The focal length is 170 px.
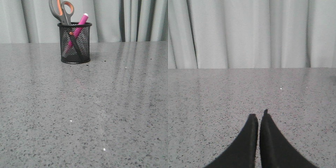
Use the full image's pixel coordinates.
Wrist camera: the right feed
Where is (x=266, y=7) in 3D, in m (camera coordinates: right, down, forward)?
(0.046, -0.248, 0.554)

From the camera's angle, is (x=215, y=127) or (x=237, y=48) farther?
(x=237, y=48)

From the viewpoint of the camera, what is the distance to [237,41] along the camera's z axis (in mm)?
621

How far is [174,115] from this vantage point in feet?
1.10

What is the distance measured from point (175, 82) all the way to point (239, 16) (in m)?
0.29

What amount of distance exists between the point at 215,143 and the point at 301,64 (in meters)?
0.49

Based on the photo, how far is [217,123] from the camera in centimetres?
30.4

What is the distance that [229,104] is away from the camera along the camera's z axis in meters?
0.37

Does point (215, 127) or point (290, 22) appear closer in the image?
point (215, 127)

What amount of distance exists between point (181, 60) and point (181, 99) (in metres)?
0.26

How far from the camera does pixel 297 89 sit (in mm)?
443

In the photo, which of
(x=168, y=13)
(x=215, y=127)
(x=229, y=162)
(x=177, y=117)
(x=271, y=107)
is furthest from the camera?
(x=168, y=13)

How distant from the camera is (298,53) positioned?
629 millimetres

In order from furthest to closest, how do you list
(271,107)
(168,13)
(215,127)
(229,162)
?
(168,13), (271,107), (215,127), (229,162)

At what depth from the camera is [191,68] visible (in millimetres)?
622

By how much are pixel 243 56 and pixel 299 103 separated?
1.067 ft

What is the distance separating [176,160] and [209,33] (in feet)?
1.43

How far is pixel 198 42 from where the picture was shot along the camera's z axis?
58.4 centimetres

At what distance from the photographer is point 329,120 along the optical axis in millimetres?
309

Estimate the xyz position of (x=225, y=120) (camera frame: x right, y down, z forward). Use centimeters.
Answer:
(-4.7, 6.5, 31.3)

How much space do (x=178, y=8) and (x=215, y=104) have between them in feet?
1.19

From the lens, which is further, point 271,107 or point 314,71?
point 314,71

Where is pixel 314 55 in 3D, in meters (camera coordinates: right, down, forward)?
(0.236, -0.106, 0.636)
